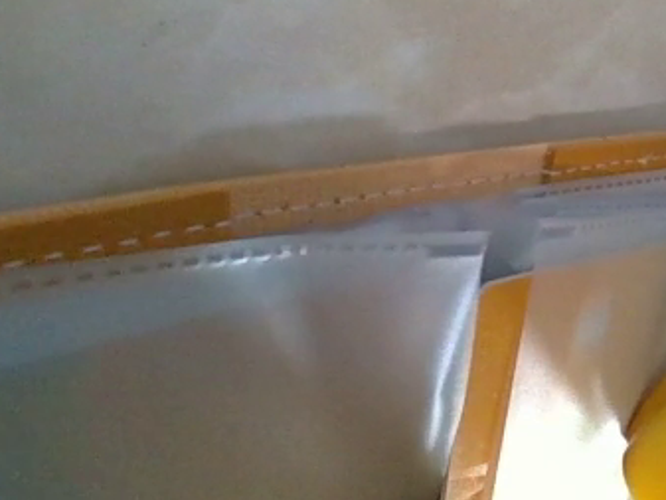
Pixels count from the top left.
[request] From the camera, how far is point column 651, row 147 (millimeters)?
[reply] 106 millimeters
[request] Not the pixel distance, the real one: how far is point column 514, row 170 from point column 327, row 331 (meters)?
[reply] 0.032 meters
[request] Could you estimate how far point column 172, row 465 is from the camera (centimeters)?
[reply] 7.0 centimeters
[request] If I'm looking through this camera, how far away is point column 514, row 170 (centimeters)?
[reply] 9.2 centimeters
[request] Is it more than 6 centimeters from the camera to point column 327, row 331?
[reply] yes
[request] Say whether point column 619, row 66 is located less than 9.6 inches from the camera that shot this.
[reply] yes
